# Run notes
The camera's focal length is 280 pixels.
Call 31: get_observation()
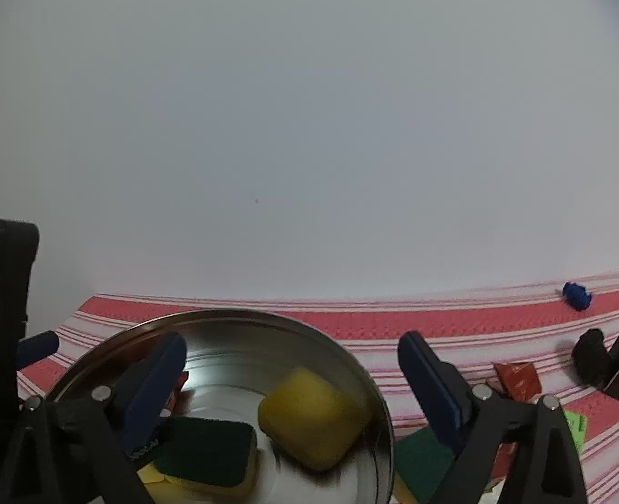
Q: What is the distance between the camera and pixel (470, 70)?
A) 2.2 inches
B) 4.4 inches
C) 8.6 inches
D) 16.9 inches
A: C
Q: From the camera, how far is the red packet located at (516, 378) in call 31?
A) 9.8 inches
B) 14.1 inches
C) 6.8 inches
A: C
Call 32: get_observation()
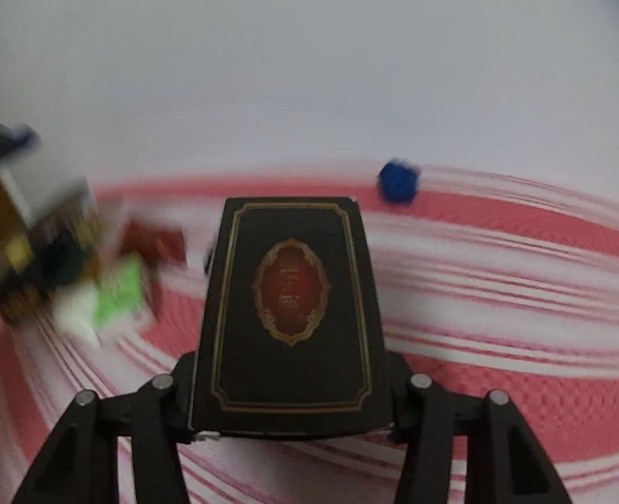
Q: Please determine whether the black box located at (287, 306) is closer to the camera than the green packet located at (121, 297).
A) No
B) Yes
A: B
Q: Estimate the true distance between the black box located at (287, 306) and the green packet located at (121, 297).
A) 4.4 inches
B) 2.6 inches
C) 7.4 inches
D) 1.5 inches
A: C
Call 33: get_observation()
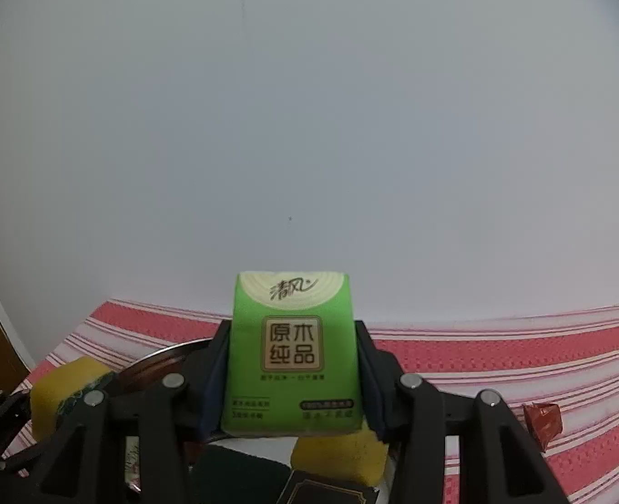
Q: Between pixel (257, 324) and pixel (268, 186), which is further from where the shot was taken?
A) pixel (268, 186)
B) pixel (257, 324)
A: A
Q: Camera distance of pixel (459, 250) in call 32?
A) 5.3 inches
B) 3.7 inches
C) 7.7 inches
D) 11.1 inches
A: C
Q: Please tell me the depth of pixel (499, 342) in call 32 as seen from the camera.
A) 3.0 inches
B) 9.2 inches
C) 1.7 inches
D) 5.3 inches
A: D
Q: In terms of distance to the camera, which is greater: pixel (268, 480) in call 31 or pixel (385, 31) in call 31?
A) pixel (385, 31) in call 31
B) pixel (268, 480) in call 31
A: A
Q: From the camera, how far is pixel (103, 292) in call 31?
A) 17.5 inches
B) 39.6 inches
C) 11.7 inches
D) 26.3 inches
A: A
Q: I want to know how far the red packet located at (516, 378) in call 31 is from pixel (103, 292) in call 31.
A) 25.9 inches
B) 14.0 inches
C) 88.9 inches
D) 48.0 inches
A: A
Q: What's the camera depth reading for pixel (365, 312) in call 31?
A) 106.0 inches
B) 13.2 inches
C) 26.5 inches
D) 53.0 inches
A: B
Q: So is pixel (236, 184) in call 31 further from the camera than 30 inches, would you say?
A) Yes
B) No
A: B
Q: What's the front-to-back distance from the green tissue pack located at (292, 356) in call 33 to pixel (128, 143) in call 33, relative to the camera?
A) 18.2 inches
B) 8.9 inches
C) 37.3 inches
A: B
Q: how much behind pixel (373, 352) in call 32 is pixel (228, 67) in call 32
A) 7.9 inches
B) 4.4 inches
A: A
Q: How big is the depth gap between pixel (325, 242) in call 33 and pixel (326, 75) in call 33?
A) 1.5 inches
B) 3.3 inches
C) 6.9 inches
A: B
